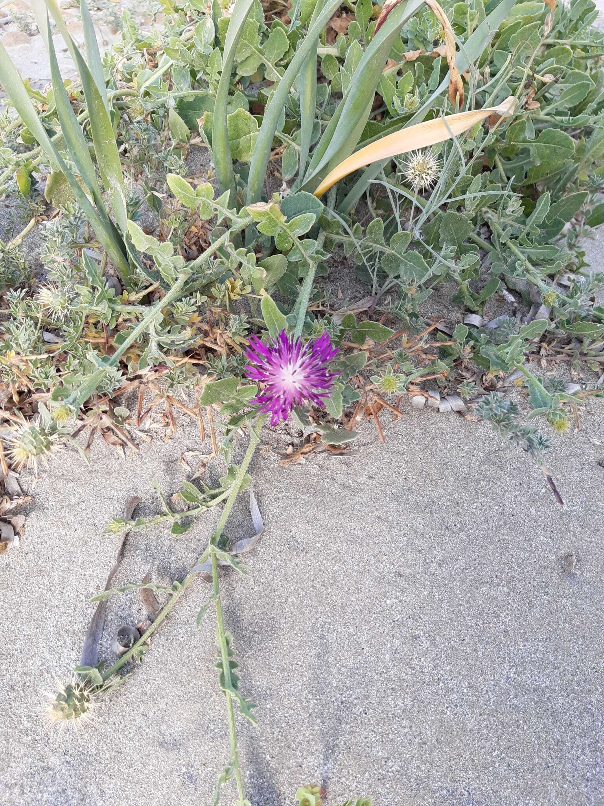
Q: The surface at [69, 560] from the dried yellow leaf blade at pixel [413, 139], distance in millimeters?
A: 300
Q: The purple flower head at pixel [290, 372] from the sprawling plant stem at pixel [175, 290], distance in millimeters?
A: 80
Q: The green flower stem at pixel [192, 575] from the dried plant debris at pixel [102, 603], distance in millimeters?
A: 53
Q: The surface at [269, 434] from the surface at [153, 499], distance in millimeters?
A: 80
